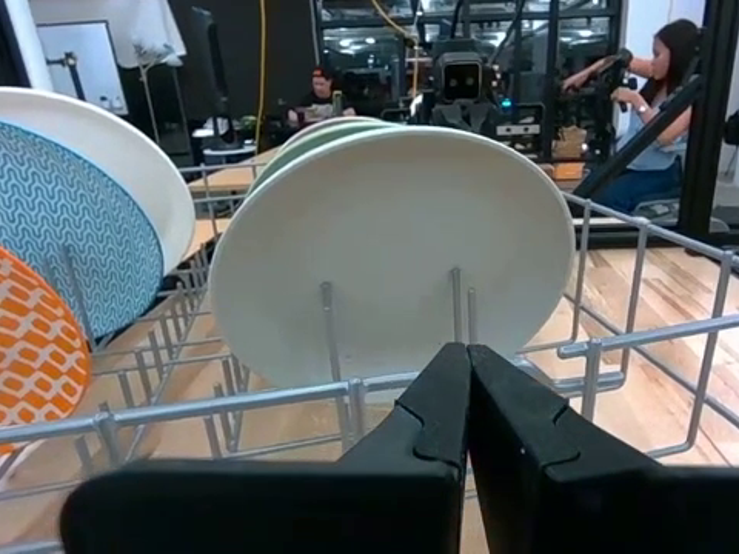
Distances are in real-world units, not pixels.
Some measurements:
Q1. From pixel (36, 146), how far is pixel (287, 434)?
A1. 28.1 cm

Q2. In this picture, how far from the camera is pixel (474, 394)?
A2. 8.6 cm

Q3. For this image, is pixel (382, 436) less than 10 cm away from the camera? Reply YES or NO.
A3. YES

